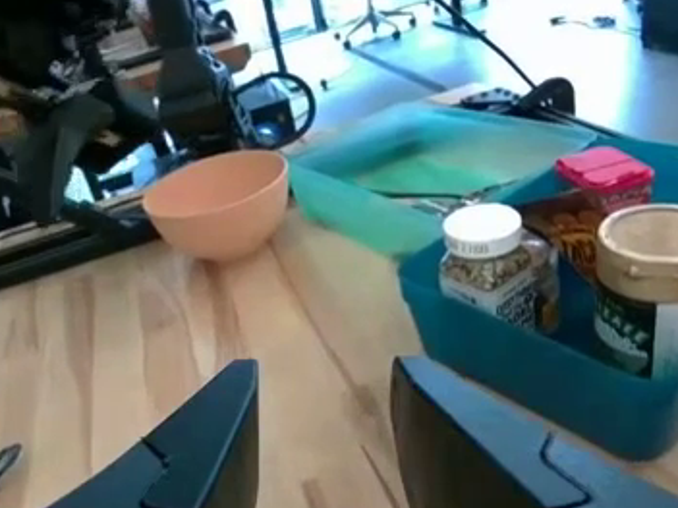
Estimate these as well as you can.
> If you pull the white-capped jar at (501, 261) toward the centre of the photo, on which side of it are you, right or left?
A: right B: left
B
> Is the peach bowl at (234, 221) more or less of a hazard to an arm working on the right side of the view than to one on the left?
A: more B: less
B
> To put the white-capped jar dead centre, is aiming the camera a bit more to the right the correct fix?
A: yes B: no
A
